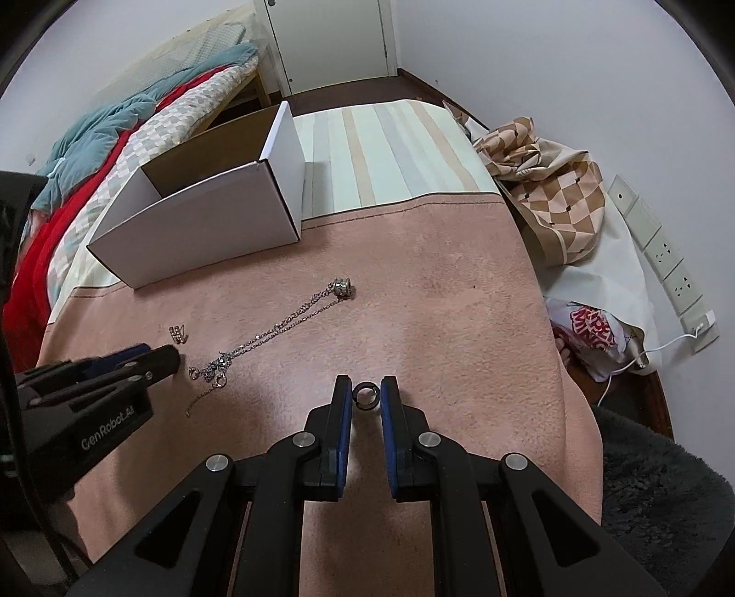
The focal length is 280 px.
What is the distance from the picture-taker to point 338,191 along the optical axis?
218mm

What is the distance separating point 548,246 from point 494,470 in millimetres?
516

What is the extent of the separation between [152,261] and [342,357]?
17.5 centimetres

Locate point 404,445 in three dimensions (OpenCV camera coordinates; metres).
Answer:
(0.011, 0.038, 0.074)

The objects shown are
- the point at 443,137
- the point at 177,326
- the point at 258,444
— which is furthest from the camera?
the point at 443,137

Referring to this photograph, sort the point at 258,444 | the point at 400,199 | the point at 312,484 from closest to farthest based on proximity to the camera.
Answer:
the point at 312,484, the point at 258,444, the point at 400,199

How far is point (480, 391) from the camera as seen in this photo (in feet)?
0.426

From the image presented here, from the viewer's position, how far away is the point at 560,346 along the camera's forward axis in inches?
19.52

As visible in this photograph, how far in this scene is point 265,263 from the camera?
18.9cm

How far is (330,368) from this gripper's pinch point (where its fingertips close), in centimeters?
2.7

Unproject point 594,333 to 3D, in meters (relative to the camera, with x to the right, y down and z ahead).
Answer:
(0.421, 0.039, 0.396)

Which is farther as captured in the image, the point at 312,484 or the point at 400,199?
the point at 400,199

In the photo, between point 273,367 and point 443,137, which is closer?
point 273,367

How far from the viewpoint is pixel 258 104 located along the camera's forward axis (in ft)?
5.487

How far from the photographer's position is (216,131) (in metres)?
0.199

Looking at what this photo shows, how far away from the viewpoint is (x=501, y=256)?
168 mm

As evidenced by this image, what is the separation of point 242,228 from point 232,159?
122mm

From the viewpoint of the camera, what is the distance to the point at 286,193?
167 millimetres

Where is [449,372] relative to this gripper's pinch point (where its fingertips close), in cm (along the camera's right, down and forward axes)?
(4.1, -0.6, 0.8)

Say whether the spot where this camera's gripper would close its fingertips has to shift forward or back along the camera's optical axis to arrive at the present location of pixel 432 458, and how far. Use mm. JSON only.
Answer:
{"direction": "back", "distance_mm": 60}

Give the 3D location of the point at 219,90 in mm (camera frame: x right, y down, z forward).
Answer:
(-611, -926, 787)

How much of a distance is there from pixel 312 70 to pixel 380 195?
89.08 inches

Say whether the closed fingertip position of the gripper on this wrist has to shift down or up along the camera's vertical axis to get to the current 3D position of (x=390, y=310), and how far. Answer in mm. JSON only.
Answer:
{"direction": "up", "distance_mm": 37}

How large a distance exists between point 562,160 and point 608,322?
0.367 m

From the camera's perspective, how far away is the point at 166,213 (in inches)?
5.72

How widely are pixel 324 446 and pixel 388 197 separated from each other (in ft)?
0.612

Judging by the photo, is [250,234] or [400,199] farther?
[400,199]
